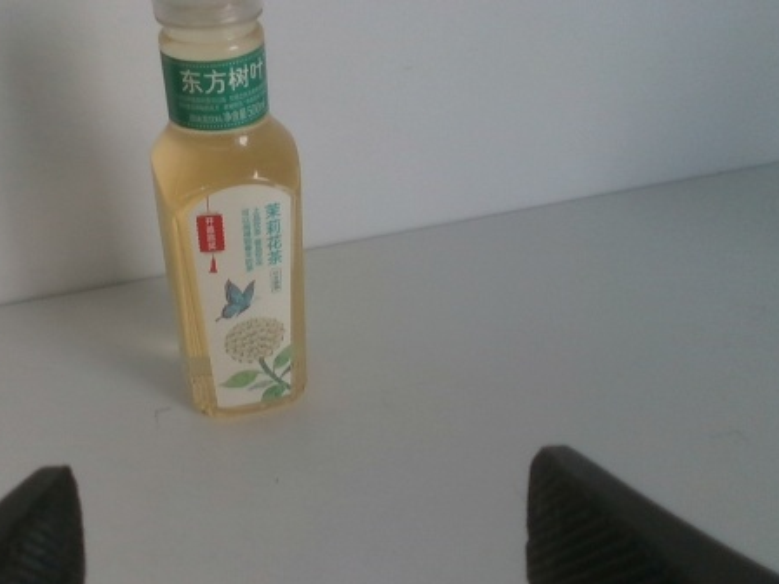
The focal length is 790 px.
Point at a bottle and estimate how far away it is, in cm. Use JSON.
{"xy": [223, 150], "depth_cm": 31.4}
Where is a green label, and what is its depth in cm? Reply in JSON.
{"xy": [216, 87], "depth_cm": 30.1}
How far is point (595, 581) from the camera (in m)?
0.10
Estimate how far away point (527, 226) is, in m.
0.53
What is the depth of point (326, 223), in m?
0.52
